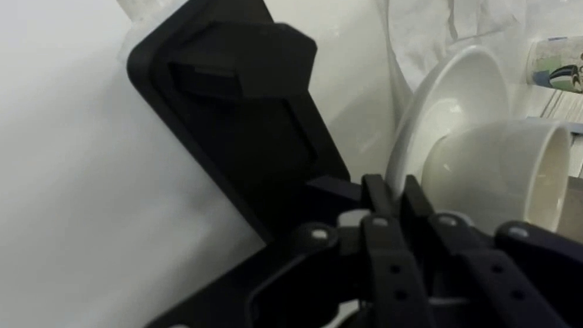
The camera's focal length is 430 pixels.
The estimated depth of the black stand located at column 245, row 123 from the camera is 7.3 inches.
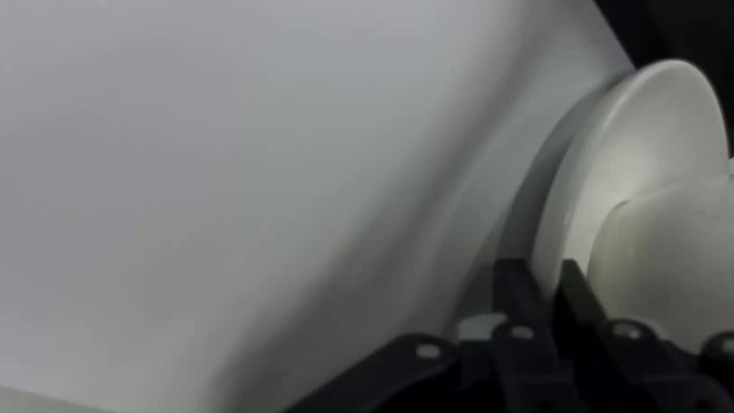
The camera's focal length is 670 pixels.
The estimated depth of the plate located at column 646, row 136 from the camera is 7.5 inches.
